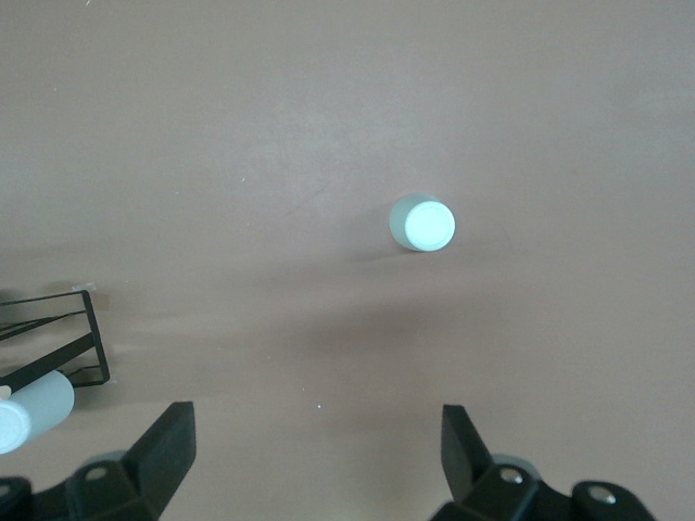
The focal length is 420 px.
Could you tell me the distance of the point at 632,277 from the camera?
0.57 meters

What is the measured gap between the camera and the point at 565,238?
55.9 cm

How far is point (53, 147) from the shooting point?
0.53 m

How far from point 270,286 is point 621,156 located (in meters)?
0.49

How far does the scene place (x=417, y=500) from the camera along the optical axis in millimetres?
619

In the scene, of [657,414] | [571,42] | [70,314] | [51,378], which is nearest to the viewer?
[51,378]

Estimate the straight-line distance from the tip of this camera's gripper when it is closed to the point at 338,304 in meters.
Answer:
0.40

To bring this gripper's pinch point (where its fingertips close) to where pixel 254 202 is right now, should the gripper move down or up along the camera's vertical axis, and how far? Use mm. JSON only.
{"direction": "up", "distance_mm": 137}

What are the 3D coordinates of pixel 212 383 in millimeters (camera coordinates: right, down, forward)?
(-192, 169, 583)

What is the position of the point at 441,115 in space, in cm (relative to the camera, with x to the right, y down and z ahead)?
(11.5, -18.6, 53.1)

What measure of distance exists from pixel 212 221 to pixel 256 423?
0.29 m

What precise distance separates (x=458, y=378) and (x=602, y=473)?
0.27 m

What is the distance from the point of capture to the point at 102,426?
59.1cm

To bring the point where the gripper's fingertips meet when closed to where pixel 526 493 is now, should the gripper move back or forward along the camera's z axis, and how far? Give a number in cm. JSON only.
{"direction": "back", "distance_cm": 6.5}

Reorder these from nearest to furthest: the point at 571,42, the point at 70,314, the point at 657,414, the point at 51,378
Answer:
the point at 51,378
the point at 571,42
the point at 70,314
the point at 657,414

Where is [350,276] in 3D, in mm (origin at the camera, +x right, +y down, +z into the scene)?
(0, 19, 563)

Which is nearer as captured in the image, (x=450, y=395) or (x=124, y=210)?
(x=124, y=210)

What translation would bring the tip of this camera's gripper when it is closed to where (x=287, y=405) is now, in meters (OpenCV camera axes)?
(-0.078, 0.142, 0.426)

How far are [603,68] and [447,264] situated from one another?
31.3 cm

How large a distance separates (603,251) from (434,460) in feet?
1.24

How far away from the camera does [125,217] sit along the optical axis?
0.54 meters

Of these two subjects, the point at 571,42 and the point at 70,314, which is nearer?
the point at 571,42

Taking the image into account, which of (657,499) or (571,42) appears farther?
(657,499)

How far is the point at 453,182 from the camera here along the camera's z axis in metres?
0.55

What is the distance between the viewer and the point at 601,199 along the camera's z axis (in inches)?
21.69

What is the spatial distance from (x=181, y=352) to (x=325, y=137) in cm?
34.8

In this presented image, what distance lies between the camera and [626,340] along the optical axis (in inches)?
22.97
